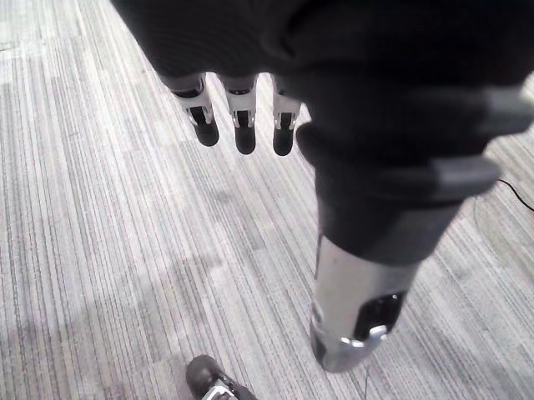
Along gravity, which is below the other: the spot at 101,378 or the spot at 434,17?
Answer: spot at 101,378
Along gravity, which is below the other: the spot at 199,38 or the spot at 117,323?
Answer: spot at 117,323
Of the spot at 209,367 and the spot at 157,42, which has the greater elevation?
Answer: spot at 157,42
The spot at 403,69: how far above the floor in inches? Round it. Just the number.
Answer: 21
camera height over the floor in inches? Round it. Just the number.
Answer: 22
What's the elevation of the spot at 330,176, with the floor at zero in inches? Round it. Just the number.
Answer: 20
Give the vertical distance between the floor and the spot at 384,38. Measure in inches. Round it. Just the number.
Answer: 21
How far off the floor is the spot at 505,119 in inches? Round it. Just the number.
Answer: 21
